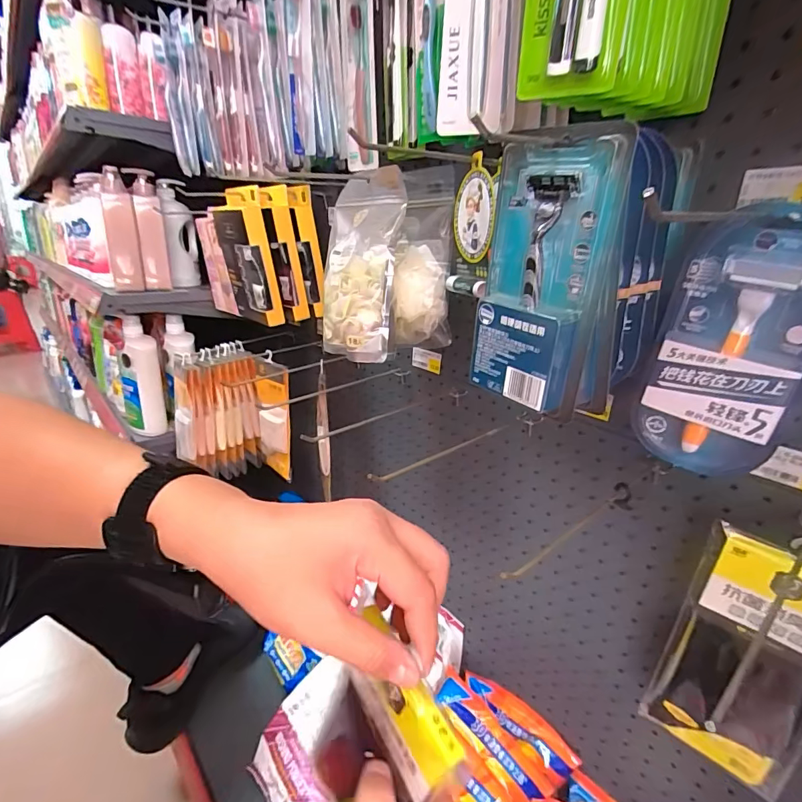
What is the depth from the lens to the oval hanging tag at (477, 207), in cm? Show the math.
Edges: (480, 150), (470, 264)
True size across the line of sight ≈ 11.1 cm
Apparent size = √((480 - 470)² + (264 - 150)²) = 114 px
Focal length ≈ 450 px
Distance from the camera = focal length · true size / apparent size = 450 · 11.1 / 114 = 43.8 cm
